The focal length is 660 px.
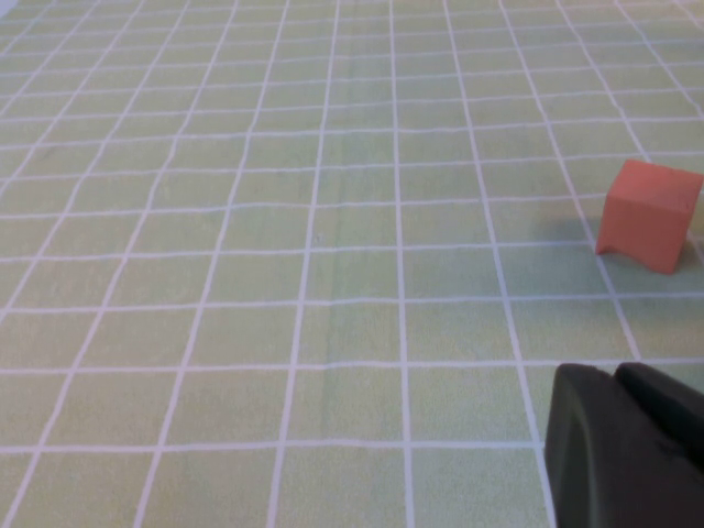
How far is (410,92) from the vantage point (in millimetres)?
489

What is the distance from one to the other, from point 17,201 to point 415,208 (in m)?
0.25

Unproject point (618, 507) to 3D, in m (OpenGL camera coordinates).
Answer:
(0.027, -0.023, -0.066)

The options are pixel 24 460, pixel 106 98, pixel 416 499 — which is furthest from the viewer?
pixel 106 98

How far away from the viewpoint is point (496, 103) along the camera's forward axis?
0.47 meters

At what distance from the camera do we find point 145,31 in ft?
2.06

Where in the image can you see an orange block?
[649, 215]

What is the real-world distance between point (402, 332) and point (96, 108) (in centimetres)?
33.6

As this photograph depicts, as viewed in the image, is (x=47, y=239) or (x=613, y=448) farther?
(x=47, y=239)

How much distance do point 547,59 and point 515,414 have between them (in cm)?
33.6

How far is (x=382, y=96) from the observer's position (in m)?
0.49

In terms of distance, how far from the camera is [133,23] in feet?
2.12

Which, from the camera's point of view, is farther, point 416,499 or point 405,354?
point 405,354

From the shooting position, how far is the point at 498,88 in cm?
48.2

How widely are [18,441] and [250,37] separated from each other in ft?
1.39

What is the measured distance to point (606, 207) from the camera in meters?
0.32

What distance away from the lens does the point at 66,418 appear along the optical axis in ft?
0.94

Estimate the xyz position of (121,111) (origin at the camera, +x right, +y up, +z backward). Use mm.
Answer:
(-170, 122, -503)
